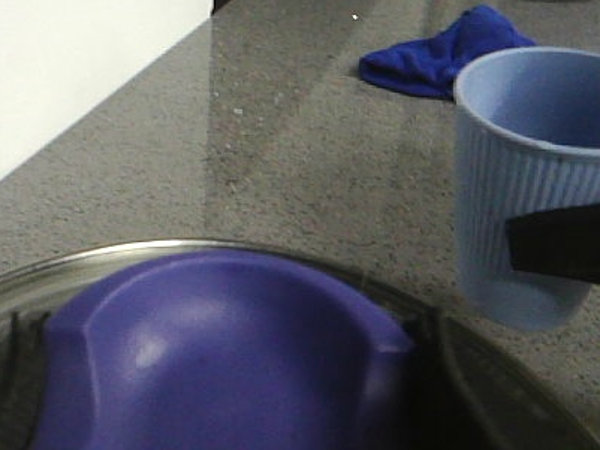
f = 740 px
Q1. What's the depth of pixel (356,368) in this frame (centimeters)?
A1. The picture puts pixel (356,368) at a depth of 11.4 cm.

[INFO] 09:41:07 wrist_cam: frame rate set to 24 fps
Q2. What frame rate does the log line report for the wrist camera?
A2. The log line reports a frame rate of 24 fps.

Q3. farther from camera: the blue cloth at (449,53) than pixel (289,222)? (yes/no)
A3. yes

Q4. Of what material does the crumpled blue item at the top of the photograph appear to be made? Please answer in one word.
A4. Fabric

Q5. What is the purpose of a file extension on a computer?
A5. A file extension indicates the format of a file, which helps the computer choose a suitable program to open it.

Q6. What's the distance from my viewpoint to the purple-blue lid knob at (214,384) (centimeters)?
A6. Looking through the camera, the purple-blue lid knob at (214,384) is about 11.4 cm away.

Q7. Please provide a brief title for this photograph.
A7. Cup and Large Purple Object at a Speckled Counter

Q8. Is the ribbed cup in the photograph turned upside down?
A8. No, the ribbed cup is upright with its opening facing upwards.

